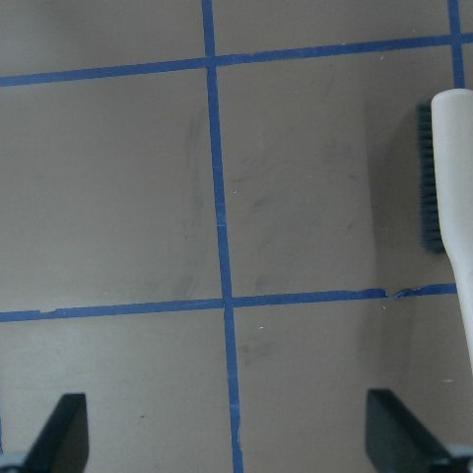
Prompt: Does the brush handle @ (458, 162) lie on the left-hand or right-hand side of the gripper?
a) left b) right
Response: b)

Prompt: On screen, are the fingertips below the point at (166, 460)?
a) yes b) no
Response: b)

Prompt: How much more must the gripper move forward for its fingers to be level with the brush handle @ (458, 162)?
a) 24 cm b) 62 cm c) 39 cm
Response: a)

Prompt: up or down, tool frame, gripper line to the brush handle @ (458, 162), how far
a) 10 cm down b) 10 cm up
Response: b)

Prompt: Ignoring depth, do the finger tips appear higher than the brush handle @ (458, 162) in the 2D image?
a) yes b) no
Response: b)

